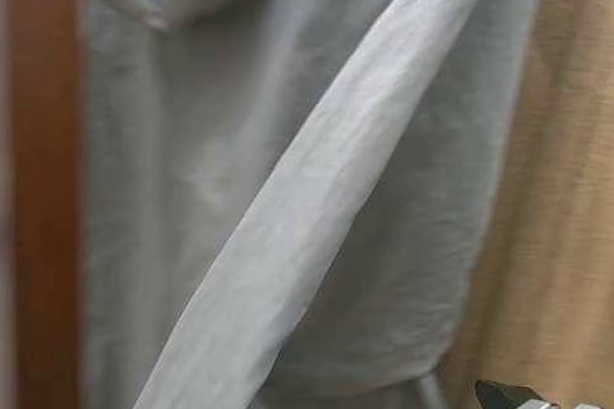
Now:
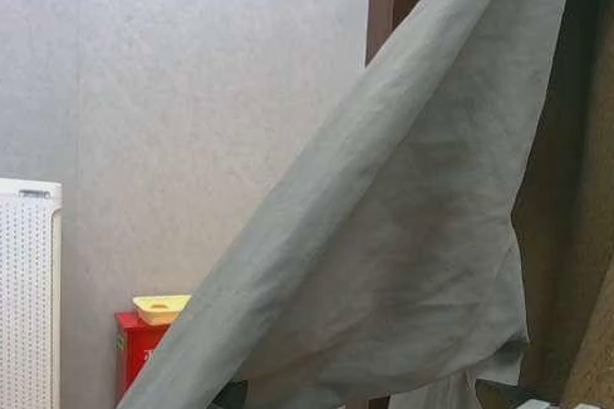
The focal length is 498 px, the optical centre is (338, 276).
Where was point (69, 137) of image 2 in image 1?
out of view
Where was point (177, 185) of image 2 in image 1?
out of view
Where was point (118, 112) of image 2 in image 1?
out of view
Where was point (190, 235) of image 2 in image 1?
out of view
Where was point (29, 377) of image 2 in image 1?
out of view
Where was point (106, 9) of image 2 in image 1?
out of view
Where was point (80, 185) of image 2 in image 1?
out of view
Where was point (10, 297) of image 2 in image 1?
out of view
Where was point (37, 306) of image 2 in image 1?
out of view
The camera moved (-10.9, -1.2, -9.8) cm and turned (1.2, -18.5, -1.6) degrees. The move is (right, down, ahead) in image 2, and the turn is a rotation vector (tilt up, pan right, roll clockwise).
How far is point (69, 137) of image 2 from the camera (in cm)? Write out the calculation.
Same point in image 1: out of view, so can't triangulate
Estimated depth ≈ 143.7 cm
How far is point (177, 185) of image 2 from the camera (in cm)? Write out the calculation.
Same point in image 1: out of view, so can't triangulate
Estimated depth ≈ 164.7 cm
